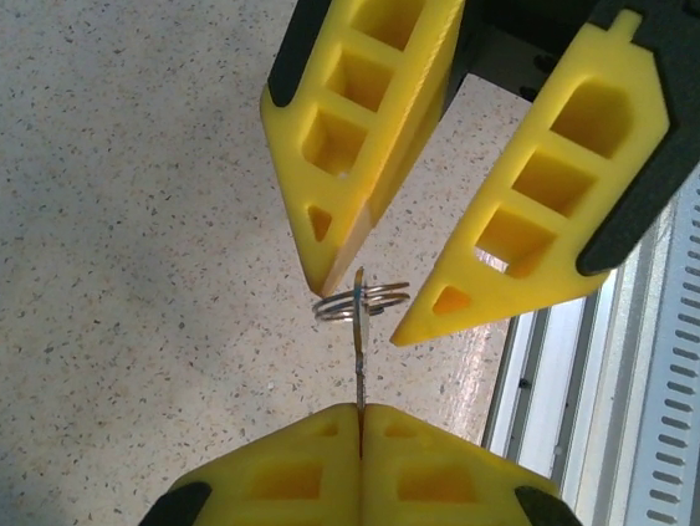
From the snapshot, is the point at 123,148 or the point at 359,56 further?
the point at 123,148

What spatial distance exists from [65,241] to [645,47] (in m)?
0.303

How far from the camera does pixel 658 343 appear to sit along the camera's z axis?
0.990 ft

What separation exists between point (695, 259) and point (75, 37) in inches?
16.89

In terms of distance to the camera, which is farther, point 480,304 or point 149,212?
point 149,212

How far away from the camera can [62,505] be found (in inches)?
10.36

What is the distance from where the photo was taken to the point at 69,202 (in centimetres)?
29.0

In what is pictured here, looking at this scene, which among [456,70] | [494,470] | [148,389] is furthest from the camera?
[148,389]

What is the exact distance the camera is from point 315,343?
0.944 ft

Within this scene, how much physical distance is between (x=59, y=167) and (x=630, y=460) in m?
0.390

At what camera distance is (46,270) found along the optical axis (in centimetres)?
28.3

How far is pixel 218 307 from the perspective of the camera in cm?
28.7

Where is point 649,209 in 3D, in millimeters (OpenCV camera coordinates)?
(47, -8, 75)

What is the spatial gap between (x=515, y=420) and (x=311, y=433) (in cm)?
24.3

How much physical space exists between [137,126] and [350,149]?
0.836 ft

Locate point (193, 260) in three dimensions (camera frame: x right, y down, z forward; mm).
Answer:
(-94, -2, 290)

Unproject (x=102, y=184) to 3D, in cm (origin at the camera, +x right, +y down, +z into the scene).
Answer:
(-15.1, -4.8, 29.4)

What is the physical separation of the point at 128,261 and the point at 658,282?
33.1 centimetres

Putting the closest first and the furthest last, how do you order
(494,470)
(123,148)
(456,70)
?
1. (494,470)
2. (456,70)
3. (123,148)

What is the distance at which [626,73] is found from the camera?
2.87 inches

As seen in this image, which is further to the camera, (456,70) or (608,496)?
(608,496)

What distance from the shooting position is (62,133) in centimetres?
29.7

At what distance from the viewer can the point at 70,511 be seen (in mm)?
263
